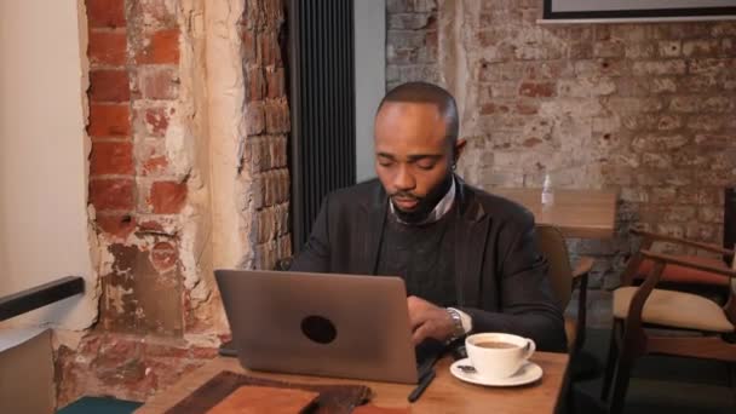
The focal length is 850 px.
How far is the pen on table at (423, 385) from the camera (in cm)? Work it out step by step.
Opposite edges: (434, 369), (409, 401)
Real size ≈ 6.7 cm
Size in the image = √((434 - 409)² + (401 - 369)²) = 41 px
Distance from the camera = focal length × real size / size in the image = 850 × 6.7 / 41 = 138.9 cm
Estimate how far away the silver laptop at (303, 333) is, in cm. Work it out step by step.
Opposite edges: (226, 319), (410, 331)
Real size ≈ 30.1 cm
Size in the image = √((410 - 226)² + (331 - 319)²) = 184 px
Distance from the camera = focal length × real size / size in the image = 850 × 30.1 / 184 = 139.0 cm
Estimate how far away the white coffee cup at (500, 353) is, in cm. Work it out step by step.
Opposite edges: (465, 347), (536, 347)
Real size ≈ 11.5 cm
Size in the image = 536 - 465 = 71 px
Distance from the camera = focal length × real size / size in the image = 850 × 11.5 / 71 = 137.7 cm
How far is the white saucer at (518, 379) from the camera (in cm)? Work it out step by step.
Opposite edges: (449, 371), (542, 375)
Real size ≈ 15.4 cm
Size in the image = √((542 - 449)² + (375 - 371)²) = 93 px
Distance from the camera = focal length × real size / size in the image = 850 × 15.4 / 93 = 140.8 cm
